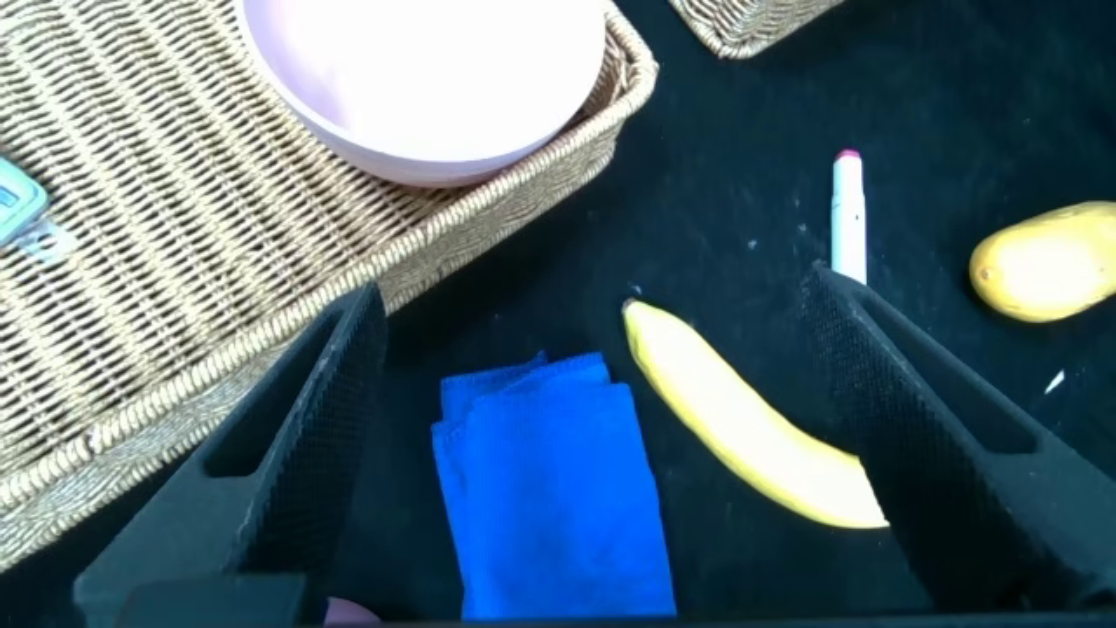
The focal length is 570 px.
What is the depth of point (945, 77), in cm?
38.3
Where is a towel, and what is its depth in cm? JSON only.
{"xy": [550, 489], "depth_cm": 23.2}
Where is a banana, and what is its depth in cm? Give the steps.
Location: (750, 419)
Edges: (626, 332), (875, 527)
Span in pixels = √((875 - 626)² + (527 - 332)²) = 316 px
Physical span ≈ 15.1 cm
Depth = focal length · physical span / span in pixels = 570 · 15.1 / 316 = 27.2 cm
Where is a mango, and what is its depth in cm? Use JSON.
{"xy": [1047, 262], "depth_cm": 30.7}
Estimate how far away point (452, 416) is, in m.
0.249
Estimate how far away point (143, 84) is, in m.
0.276
